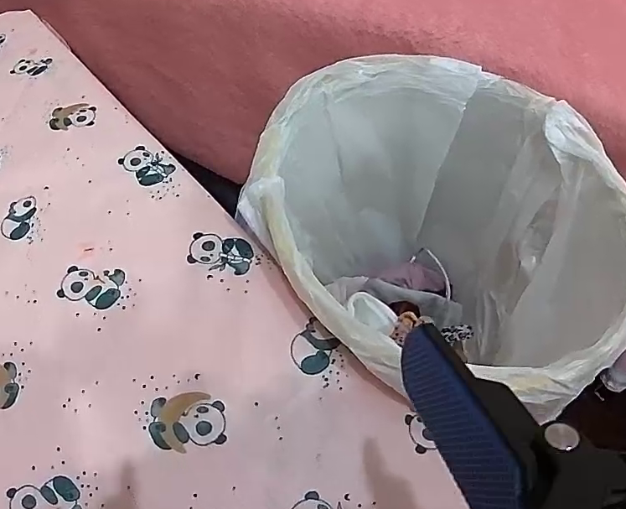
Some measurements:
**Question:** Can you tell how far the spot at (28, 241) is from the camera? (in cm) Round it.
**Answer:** about 26cm

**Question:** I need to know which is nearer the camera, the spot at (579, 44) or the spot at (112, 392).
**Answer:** the spot at (112, 392)

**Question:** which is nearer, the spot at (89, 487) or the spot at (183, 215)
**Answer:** the spot at (89, 487)

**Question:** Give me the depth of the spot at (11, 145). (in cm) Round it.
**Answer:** about 30cm

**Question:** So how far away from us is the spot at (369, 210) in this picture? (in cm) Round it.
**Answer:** about 45cm

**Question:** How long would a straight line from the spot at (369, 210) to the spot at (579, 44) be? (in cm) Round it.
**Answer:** about 23cm

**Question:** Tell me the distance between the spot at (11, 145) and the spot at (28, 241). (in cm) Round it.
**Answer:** about 9cm

